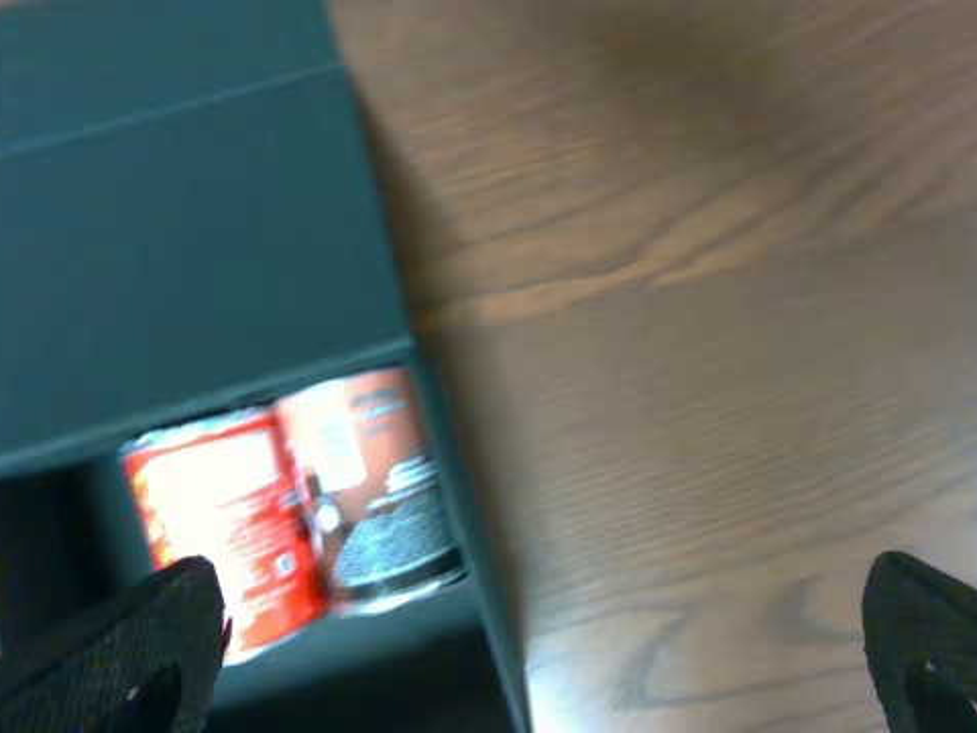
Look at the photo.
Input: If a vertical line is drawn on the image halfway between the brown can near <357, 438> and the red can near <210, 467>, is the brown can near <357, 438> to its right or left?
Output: right
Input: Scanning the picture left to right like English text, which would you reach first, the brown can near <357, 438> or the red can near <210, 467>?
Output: the red can
